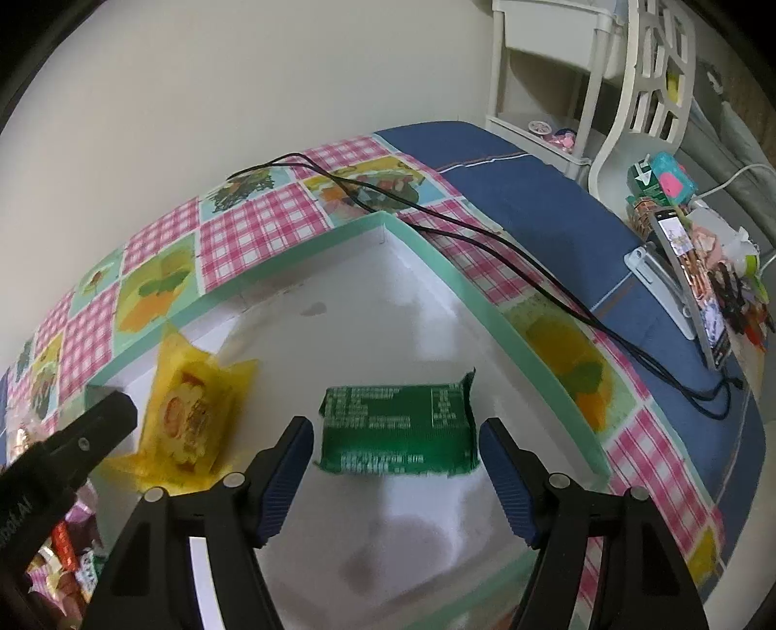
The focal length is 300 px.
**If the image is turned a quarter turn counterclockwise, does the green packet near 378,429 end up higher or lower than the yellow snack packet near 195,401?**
higher

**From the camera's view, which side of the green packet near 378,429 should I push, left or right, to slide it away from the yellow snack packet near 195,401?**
left

